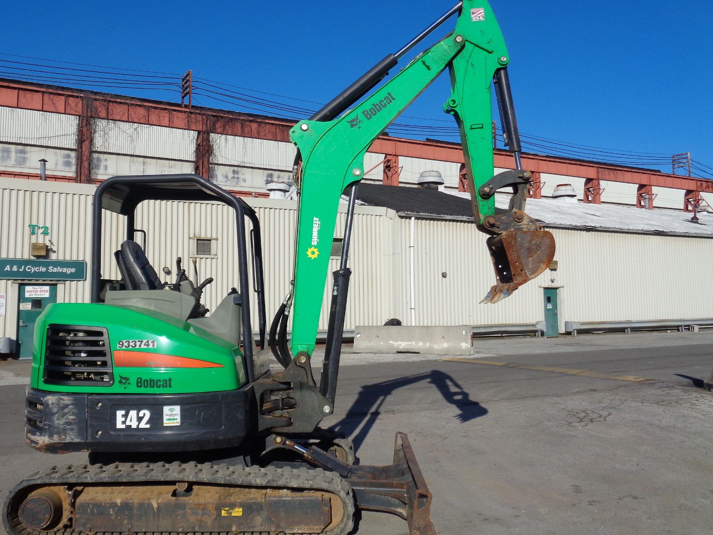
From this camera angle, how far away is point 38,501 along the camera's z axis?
422cm

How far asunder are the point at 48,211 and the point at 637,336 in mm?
22596

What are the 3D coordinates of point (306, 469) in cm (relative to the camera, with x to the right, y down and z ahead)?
(-40, 160, 509)

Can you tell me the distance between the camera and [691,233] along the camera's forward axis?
31147mm

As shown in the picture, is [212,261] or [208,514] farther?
[212,261]

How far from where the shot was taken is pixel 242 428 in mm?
4423

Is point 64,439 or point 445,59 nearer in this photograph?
point 64,439

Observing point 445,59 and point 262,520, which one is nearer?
point 262,520

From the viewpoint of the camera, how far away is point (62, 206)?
18.3m

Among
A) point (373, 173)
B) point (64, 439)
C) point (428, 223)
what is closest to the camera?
point (64, 439)

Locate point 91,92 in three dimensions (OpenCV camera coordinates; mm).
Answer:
(-14307, -9428, 33360)

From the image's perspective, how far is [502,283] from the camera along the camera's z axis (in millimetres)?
5429

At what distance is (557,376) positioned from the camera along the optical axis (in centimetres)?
1331

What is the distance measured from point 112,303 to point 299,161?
6.27 feet

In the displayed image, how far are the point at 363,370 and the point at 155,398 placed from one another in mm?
11041

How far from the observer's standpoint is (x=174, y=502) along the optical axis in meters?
4.28

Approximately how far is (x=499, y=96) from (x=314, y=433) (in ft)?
11.7

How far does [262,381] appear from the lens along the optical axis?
4.92m

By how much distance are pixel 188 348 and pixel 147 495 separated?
1.02m

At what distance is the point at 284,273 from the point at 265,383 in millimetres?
16559

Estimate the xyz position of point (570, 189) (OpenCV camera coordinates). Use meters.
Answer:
(13.11, -4.81, 39.58)

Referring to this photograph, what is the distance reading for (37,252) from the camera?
1772cm

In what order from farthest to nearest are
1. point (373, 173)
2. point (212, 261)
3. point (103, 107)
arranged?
point (373, 173) → point (103, 107) → point (212, 261)
